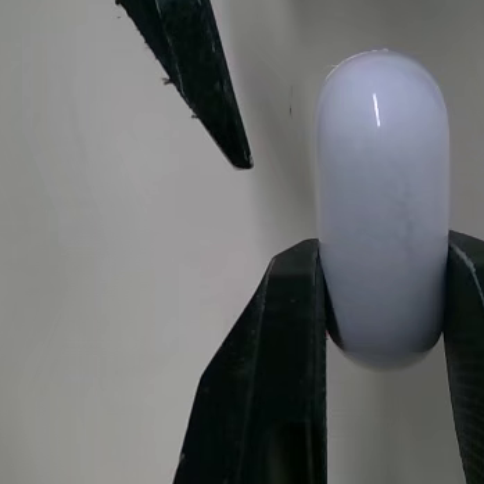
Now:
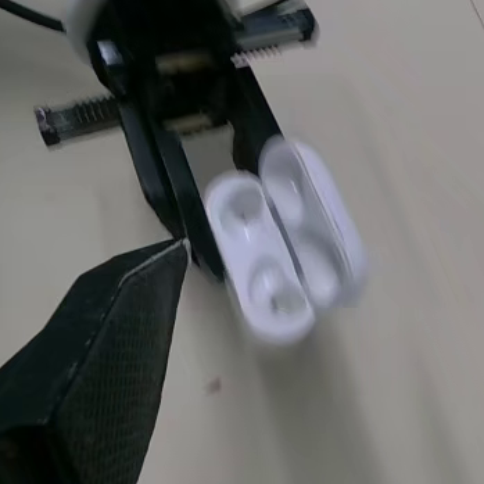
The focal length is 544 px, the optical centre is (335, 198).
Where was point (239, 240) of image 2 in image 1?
[361, 112]
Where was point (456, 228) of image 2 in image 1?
out of view
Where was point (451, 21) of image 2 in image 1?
out of view
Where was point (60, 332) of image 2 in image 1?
on the gripper
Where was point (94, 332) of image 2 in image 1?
on the gripper
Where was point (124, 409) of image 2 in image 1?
on the gripper
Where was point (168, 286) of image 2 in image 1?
on the gripper
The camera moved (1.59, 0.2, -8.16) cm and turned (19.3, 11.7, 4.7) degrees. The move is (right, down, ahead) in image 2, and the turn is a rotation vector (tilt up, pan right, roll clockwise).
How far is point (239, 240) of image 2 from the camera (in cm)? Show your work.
In image 1: (361, 112)
Lens distortion: small
Corrected for the turn = (361, 112) rotated by (-19.3, -11.7, -4.7) degrees = (249, 300)
Shift in y = 300 − 240 = 60 px
Pixels from centre = 300 − 198 = 102 px
Depth = (focal length × move down − pixels from centre × move ahead) ÷ shift = (544 × 0.2 − 102 × (-8.16)) ÷ 60 = (108.8 − (-832.32)) ÷ 60 = 941.12 ÷ 60 = 15.7 cm
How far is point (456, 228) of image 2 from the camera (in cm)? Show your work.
In image 1: out of view, so can't triangulate
Depth by eye ≈ 30.2 cm
